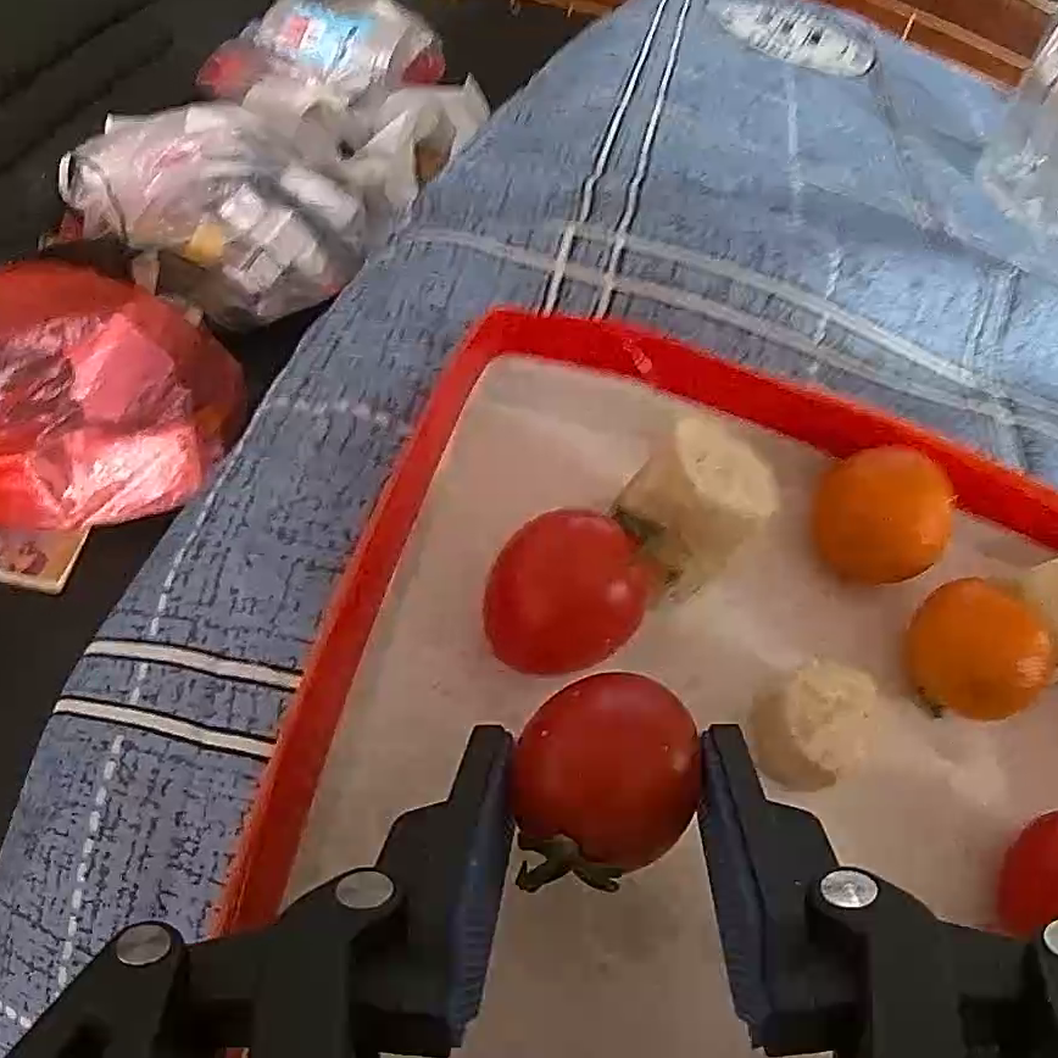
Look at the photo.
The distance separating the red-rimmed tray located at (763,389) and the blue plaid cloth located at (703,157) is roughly 175 millimeters.
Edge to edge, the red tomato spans 28 millimeters.
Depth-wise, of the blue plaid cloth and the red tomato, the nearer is the red tomato.
